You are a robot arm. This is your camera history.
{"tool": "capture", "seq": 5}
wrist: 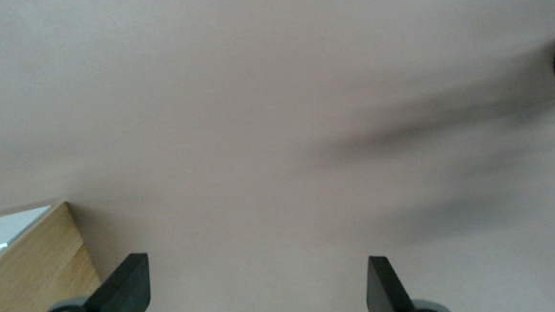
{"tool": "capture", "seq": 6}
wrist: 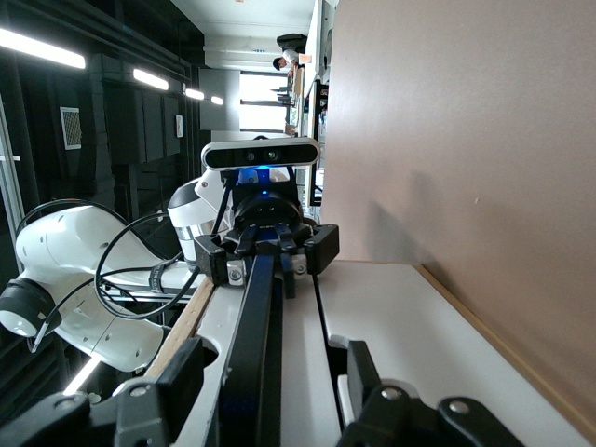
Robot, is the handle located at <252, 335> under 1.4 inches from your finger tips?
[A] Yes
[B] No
A
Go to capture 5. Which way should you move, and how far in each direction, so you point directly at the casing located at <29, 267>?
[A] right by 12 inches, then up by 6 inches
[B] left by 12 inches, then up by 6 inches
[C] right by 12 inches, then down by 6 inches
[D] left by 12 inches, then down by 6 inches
D
